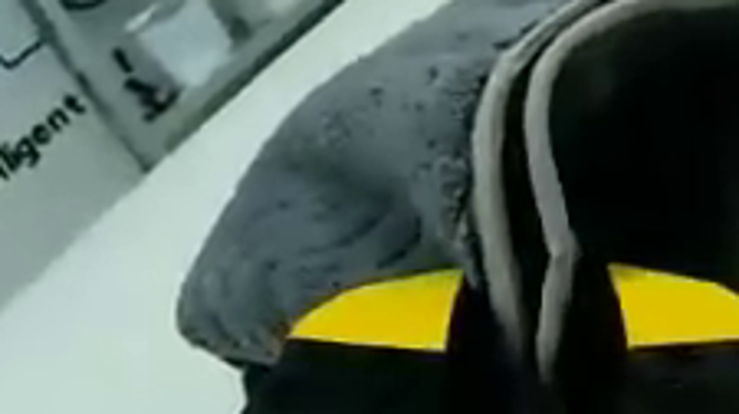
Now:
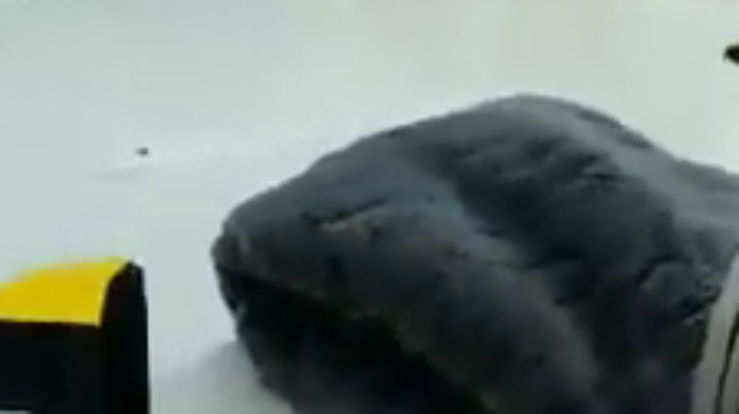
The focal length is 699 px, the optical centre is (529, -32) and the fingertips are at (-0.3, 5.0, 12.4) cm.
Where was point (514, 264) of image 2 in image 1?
[343, 239]
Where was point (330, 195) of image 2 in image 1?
[213, 249]
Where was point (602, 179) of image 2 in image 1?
[376, 94]
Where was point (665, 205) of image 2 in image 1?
[420, 90]
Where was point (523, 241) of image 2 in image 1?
[353, 206]
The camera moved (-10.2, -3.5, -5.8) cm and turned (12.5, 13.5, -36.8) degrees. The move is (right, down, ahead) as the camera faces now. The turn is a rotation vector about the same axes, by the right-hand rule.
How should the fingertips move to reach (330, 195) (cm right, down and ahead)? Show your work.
Same point in image 1: (213, 249)
Lens distortion: too large to triangulate
Depth by eye ~ 18.4 cm
Right of the camera ~ -5.6 cm
Down from the camera ~ 6.4 cm
From the fingertips = (right, down, depth) - fingertips = (-5.6, 6.4, 18.4) - (-0.3, 5.0, 12.4) = (-5.3, 1.4, 6.0) cm
Between the fingers? no
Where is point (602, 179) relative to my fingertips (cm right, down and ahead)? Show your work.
Same point in image 1: (376, 94)
Lens distortion: small
Corrected for the turn = (376, 94) rotated by (-12.5, -13.5, 36.8) degrees = (83, 76)
Parallax in x = 83 - 602 = -519 px
Pixels from centre = 83 - 529 = -446 px
Depth = (focal length * move right - pixels from centre * move ahead) / parallax = (699 * (-10.2) - (-446) * (-5.8)) / (-519) = (-7129.8 - 2586.8) / (-519) = -9716.6 / (-519) = 18.7 cm
Right of the camera ~ 2.0 cm
Down from the camera ~ 5.8 cm
From the fingertips = (right, down, depth) - fingertips = (2.0, 5.8, 18.7) - (-0.3, 5.0, 12.4) = (2.3, 0.8, 6.3) cm
Between the fingers? no
